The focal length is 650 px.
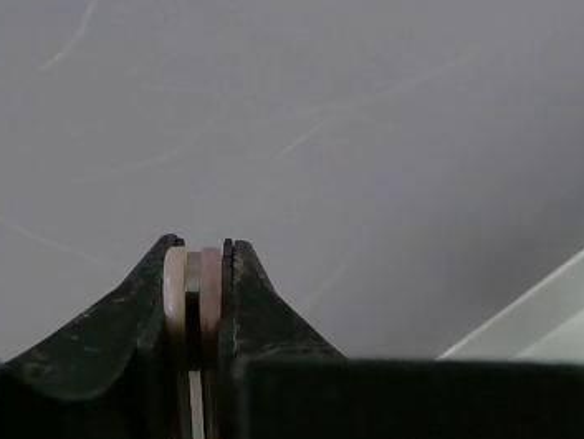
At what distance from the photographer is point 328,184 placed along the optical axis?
265mm

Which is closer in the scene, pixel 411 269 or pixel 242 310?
pixel 242 310

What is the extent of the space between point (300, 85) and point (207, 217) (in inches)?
2.80

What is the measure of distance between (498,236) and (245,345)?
0.245 meters

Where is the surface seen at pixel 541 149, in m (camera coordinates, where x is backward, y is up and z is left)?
(-0.273, 0.029, -0.101)

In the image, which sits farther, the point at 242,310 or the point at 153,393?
the point at 242,310

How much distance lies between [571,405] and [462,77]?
21.6 cm

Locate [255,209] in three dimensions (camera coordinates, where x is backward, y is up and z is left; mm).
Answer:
(-267, 4, 15)

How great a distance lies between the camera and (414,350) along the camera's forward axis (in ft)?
1.205

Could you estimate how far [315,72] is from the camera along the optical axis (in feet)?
0.728

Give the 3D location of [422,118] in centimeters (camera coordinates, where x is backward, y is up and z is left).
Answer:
(-24.8, 3.8, -4.9)

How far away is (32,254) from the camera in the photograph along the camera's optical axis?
260mm

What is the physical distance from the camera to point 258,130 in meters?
0.236

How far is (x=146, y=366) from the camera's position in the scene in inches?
2.96

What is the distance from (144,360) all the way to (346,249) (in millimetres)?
223

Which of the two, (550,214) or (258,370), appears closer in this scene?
(258,370)

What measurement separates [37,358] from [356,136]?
18.6cm

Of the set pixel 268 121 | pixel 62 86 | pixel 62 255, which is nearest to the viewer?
pixel 62 86

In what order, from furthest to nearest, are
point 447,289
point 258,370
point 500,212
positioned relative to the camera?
point 447,289 > point 500,212 > point 258,370

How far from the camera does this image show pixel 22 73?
0.198 m

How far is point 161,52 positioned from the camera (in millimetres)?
203

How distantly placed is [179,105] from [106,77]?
27 mm

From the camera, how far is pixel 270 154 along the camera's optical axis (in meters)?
0.246
